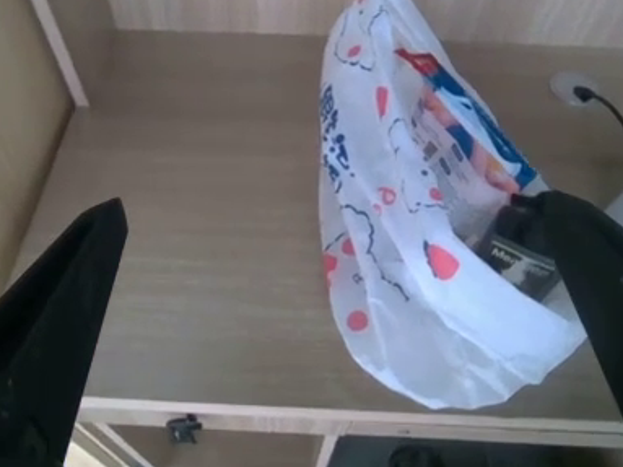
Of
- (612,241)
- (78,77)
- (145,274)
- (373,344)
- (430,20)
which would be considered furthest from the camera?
(430,20)

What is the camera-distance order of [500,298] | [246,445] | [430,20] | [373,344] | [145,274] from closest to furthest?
[500,298], [373,344], [145,274], [430,20], [246,445]

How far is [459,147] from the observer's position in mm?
421

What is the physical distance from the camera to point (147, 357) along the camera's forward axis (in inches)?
17.46

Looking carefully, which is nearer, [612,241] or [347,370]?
[612,241]

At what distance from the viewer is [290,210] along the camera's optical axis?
539 millimetres

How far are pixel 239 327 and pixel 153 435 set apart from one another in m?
0.49

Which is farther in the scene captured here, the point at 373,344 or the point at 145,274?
the point at 145,274

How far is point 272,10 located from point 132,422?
49.8cm

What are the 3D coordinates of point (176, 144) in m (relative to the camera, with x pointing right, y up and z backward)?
(-0.149, 0.097, -0.580)

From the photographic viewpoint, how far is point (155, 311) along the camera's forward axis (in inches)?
18.39

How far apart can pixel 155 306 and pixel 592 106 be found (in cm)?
54.6

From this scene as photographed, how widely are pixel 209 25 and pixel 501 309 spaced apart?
511 mm

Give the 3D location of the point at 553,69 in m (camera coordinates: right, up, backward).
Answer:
(0.297, 0.203, -0.686)

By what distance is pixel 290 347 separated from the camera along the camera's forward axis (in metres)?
0.46

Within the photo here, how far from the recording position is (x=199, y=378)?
437mm

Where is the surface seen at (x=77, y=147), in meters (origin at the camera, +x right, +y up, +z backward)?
(-0.255, 0.093, -0.568)

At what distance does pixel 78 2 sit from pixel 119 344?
1.221 ft

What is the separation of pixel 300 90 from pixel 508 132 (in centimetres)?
24.2

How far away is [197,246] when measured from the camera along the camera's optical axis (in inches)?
19.99

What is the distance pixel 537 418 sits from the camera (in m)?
0.44

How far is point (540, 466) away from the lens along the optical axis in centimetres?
110.3

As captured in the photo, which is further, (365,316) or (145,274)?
(145,274)
